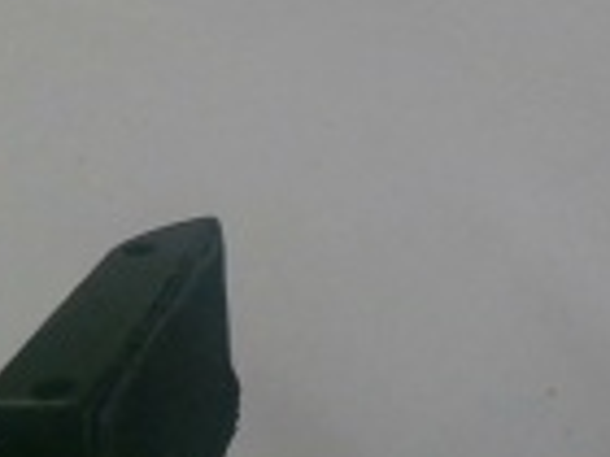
Tell me the distance from the viewpoint to the spot at pixel (254, 332).
[A] 8.2 cm [B] 17.2 cm [C] 75.9 cm [D] 36.1 cm
B
Tell me the distance from the viewpoint to the spot at pixel (294, 385).
[A] 7.3 cm [B] 4.9 cm [C] 16.6 cm [D] 11.0 cm
C
Tell me the distance from the viewpoint to the spot at pixel (581, 337).
[A] 17.5 cm [B] 31.0 cm
A
Tell me the distance from the viewpoint to the spot at pixel (385, 189).
[A] 9.6 cm [B] 4.7 cm [C] 19.5 cm
C
Tell me the distance from the viewpoint to the spot at pixel (41, 171).
[A] 19.3 cm [B] 39.1 cm
A
Tell me the distance from the viewpoint to the spot at pixel (285, 311).
[A] 31.7 cm [B] 17.5 cm
B
Could you estimate how far the spot at pixel (459, 424) is from the camera?
[A] 32.8 cm [B] 16.3 cm
B
